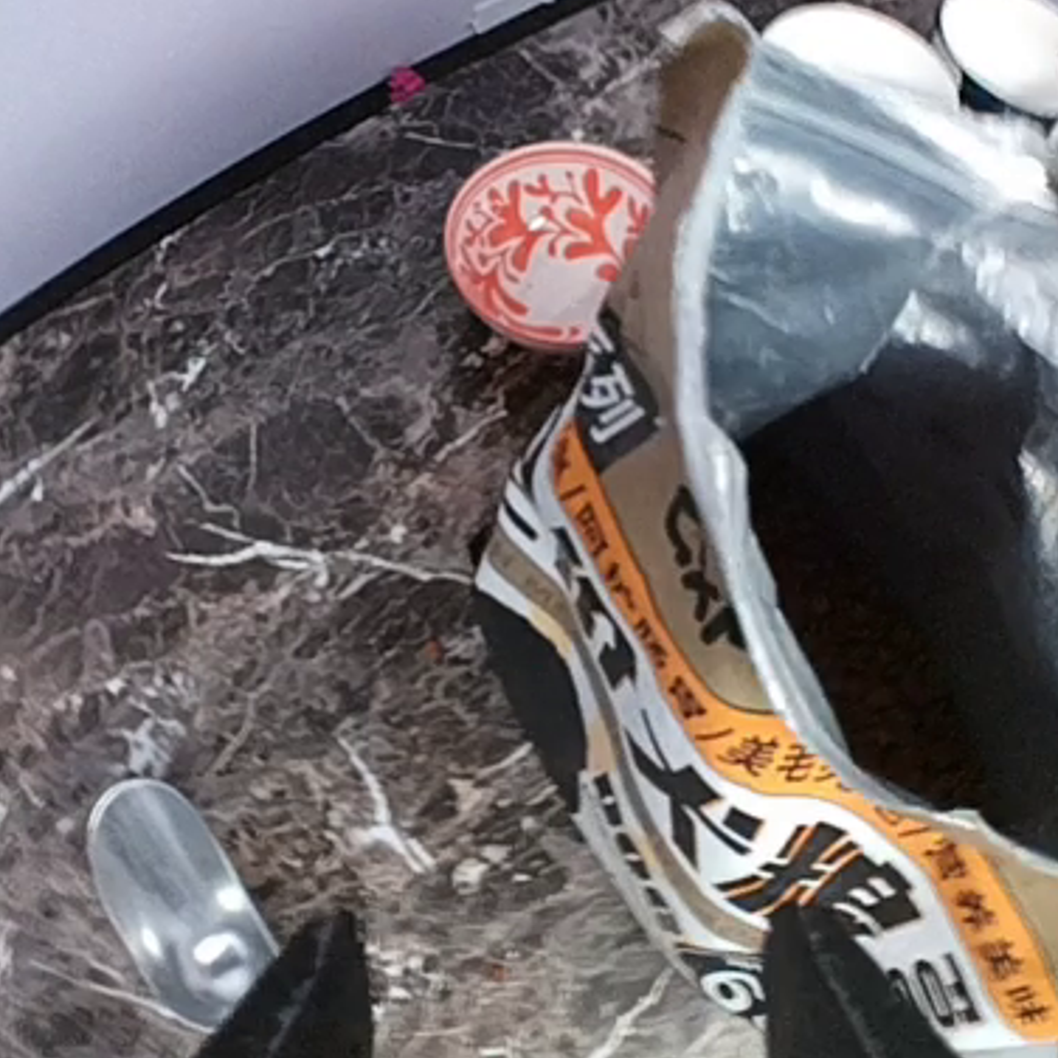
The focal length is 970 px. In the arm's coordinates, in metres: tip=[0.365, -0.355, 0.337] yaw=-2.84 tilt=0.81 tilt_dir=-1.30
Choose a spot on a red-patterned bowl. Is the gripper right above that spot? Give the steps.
Red-patterned bowl: at (544, 226)
Spot straight below the gripper: (550, 855)
Error right in the picture: about 0.002 m
Error up in the picture: about 0.306 m
Picture right, in the arm's axes = (cos(yaw), sin(yaw)) = (cos(-2.84), sin(-2.84)) = (-0.955, -0.297)
Picture up, in the arm's axes = (-sin(yaw), cos(yaw)) = (0.297, -0.955)
Move = error right * picture right + error up * picture up = 0.002 * (-0.955, -0.297) + 0.306 * (0.297, -0.955) = (0.089, -0.293) m
Goal = tip + move = (0.365, -0.355) + (0.089, -0.293) = (0.454, -0.648) m
Length of the move = sqrt(0.089^2 + (-0.293)^2) = 0.306 m
Lined up (within 0.02 m)? 0.306 >= 0.02, so no
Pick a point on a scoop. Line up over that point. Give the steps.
Scoop: at (187, 918)
Spot straight below the gripper: (550, 855)
Error right in the picture: about -0.146 m
Error up in the picture: about -0.030 m
Picture right, in the arm's axes = (cos(yaw), sin(yaw)) = (cos(-2.84), sin(-2.84)) = (-0.955, -0.297)
Picture up, in the arm's axes = (-sin(yaw), cos(yaw)) = (0.297, -0.955)
Move = error right * picture right + error up * picture up = -0.146 * (-0.955, -0.297) + (-0.030) * (0.297, -0.955) = (0.131, 0.072) m
Goal = tip + move = (0.365, -0.355) + (0.131, 0.072) = (0.496, -0.283) m
Length of the move = sqrt(0.131^2 + 0.072^2) = 0.149 m
Lined up already (within 0.02 m)? 0.149 >= 0.02, so no
